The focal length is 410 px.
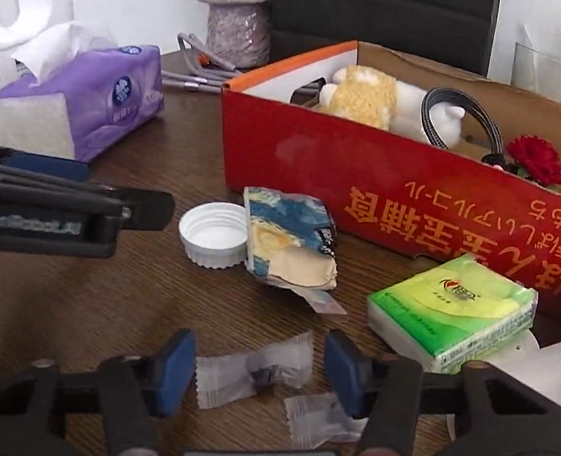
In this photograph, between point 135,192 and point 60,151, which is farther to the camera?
point 60,151

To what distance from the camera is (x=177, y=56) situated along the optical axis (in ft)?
1.90

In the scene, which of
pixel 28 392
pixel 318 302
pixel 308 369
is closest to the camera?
pixel 28 392

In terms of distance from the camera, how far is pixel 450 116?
319mm

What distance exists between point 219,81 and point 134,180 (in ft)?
0.76

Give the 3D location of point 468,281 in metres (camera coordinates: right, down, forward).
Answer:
(0.087, 0.024, 0.175)

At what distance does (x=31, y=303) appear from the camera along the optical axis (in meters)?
0.18

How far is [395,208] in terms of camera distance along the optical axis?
212 millimetres

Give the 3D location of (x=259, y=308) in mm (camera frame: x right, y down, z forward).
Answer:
(-10, 38, 192)

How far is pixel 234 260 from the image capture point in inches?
8.28

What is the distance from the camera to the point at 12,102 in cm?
25.7

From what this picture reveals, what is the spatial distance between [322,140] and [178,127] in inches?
7.51

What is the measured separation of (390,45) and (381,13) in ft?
0.12

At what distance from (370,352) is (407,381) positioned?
0.307ft

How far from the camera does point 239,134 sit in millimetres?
239

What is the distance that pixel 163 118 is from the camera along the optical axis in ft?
1.23

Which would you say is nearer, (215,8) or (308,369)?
(308,369)

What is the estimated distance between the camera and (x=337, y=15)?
415 millimetres

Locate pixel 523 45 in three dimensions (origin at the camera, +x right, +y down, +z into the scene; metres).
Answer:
(0.298, -0.223, 0.402)

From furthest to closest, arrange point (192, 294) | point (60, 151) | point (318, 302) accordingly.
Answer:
point (60, 151) → point (192, 294) → point (318, 302)

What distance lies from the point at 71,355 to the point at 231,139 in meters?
0.15

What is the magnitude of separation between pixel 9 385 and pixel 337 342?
3.39 inches

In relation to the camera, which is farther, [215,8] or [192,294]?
[215,8]
